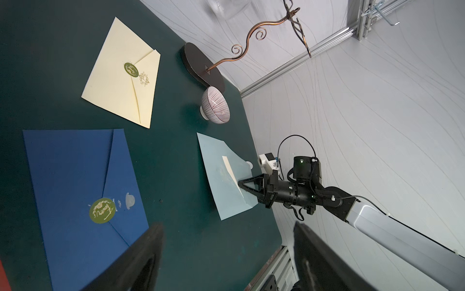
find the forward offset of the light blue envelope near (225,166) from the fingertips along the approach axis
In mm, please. 352 millimetres.
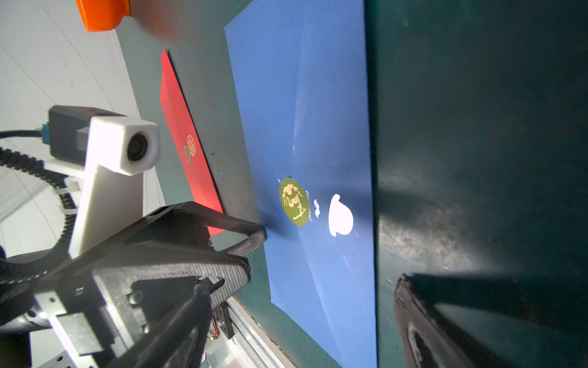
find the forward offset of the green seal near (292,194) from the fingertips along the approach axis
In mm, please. 56 millimetres.
